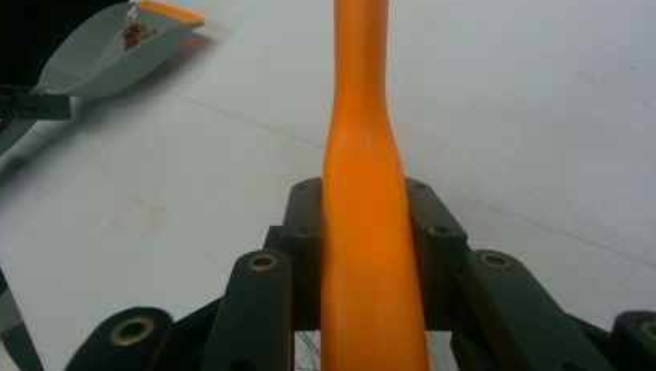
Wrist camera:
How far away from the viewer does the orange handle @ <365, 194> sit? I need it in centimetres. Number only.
9.0
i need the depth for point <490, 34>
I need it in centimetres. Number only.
21.6
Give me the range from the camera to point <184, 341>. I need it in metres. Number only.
0.062
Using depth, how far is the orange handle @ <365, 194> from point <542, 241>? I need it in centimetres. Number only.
10.1
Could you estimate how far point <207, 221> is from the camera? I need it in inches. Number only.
8.8
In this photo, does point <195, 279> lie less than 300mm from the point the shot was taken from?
yes
